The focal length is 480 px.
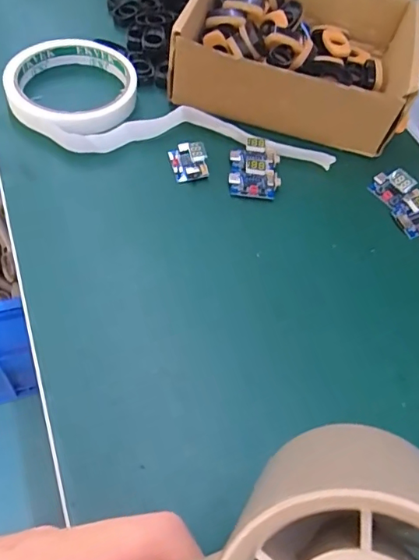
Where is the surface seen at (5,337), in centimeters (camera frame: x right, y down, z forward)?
(-33.0, 9.2, 77.6)

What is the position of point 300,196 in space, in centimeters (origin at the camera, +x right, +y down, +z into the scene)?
(6.1, -5.6, 32.3)

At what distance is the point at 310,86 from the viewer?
31.2 centimetres

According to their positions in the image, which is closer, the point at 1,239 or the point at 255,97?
the point at 255,97

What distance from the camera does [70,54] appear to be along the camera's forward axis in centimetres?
36.2

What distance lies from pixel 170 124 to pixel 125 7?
15.2cm

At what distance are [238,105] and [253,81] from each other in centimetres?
2.4

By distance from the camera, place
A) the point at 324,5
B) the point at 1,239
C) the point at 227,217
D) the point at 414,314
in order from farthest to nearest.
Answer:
1. the point at 1,239
2. the point at 324,5
3. the point at 227,217
4. the point at 414,314

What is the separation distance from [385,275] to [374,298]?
0.019 m

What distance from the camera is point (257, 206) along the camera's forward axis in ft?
1.034

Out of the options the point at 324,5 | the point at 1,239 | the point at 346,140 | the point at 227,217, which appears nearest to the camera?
the point at 227,217

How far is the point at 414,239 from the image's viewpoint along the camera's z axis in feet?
1.026

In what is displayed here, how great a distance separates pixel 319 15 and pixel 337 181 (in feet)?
0.570

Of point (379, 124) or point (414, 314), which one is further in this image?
point (379, 124)

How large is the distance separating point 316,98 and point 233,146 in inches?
2.50

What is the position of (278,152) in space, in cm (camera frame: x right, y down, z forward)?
(4.8, -8.9, 33.5)

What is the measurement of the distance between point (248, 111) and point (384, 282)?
152mm

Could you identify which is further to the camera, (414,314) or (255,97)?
(255,97)

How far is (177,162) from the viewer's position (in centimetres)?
32.0

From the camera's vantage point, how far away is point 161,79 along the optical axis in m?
0.362

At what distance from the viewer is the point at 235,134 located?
0.342 m

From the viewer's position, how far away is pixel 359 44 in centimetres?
41.3

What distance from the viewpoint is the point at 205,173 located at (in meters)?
0.319
